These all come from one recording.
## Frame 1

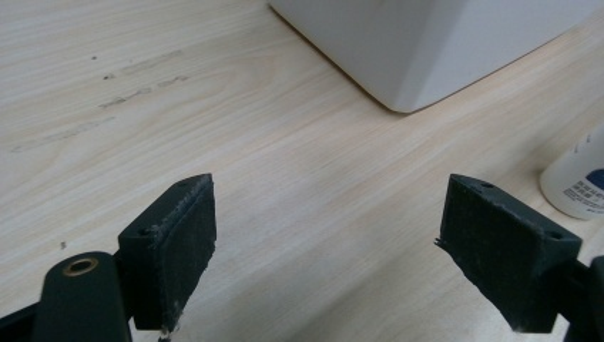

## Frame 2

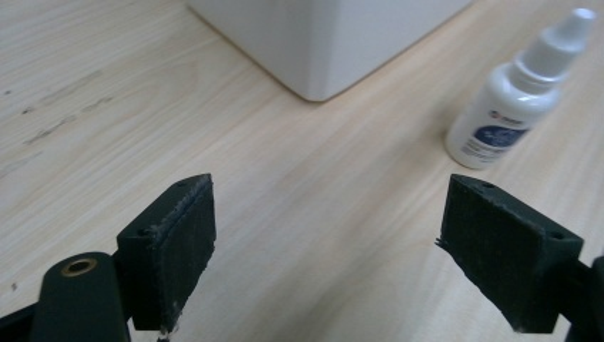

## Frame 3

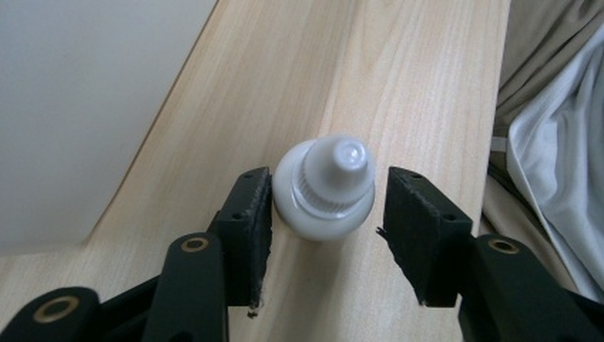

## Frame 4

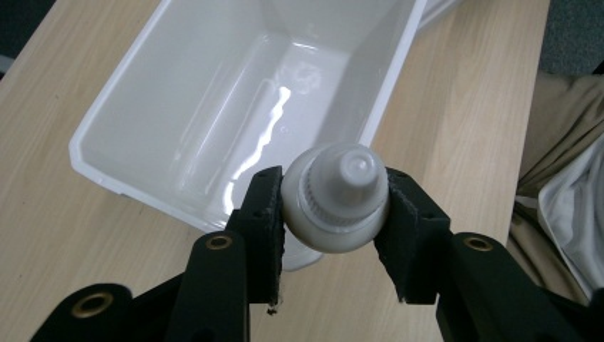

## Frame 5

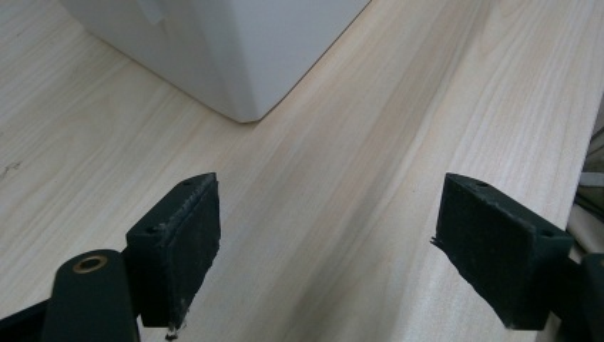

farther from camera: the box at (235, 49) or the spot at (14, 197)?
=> spot at (14, 197)
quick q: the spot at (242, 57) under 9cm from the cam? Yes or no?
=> no
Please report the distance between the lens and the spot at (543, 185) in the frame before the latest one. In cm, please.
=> 37.5
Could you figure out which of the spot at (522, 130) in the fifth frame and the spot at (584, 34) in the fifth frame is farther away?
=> spot at (584, 34) in the fifth frame
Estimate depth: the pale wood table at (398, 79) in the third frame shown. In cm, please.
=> 15.9
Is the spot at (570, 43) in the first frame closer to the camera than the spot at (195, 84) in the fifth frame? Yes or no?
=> no
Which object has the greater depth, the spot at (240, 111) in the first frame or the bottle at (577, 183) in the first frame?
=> spot at (240, 111) in the first frame
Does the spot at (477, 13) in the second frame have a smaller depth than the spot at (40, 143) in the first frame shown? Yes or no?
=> no
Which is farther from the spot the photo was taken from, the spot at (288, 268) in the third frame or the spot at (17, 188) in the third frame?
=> spot at (288, 268) in the third frame
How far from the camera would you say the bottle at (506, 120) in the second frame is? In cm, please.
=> 14.0
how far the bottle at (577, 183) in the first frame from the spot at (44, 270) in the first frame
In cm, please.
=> 23.2
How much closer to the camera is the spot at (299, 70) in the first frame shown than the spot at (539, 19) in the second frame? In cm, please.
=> 5.4
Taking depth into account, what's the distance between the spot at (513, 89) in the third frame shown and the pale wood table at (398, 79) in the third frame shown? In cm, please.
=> 18.5
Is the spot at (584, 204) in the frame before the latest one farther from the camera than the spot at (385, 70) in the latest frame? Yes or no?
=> yes
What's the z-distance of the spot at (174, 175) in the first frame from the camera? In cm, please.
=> 15.3
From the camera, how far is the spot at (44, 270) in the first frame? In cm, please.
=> 12.5
